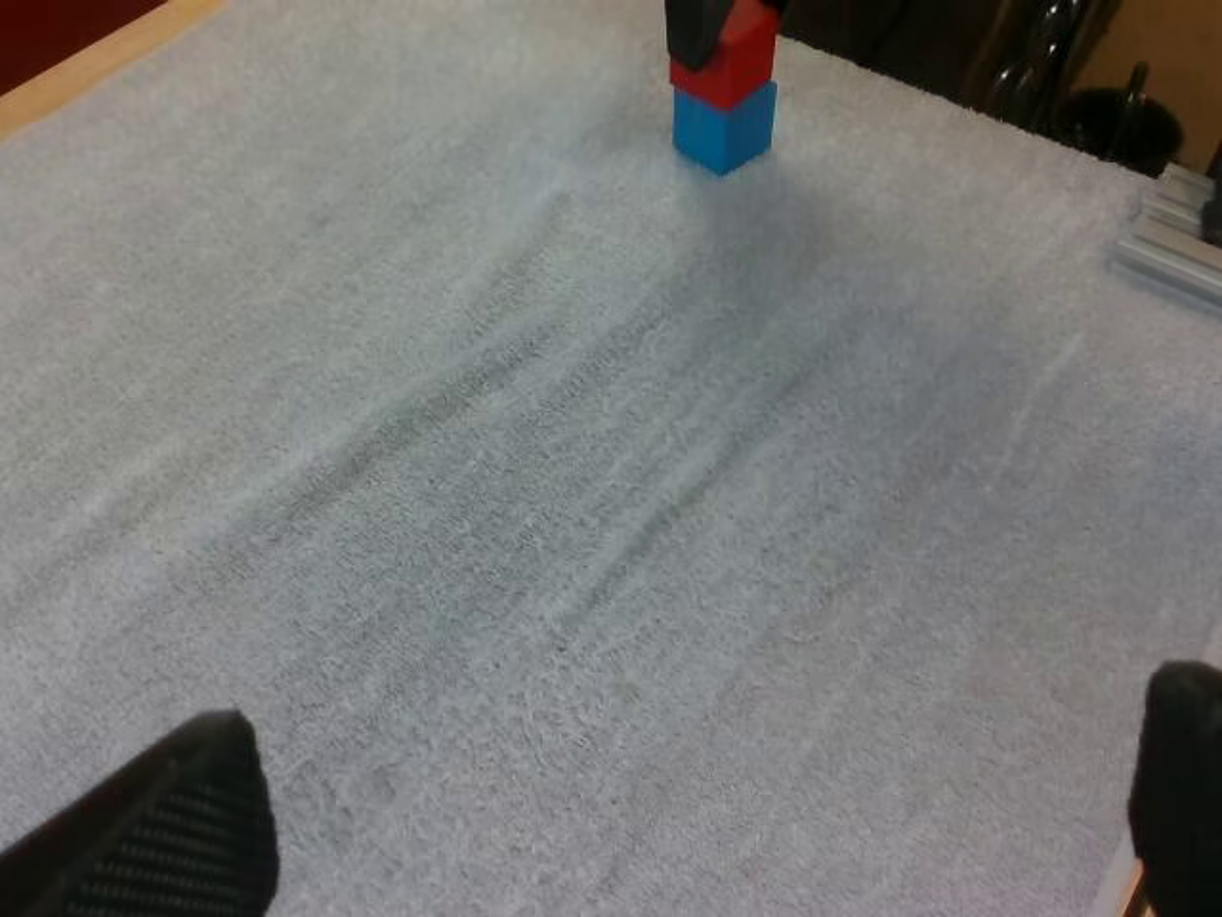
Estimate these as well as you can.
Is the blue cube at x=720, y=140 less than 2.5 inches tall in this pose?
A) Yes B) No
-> A
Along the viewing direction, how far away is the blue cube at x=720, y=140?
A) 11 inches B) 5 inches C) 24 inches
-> C
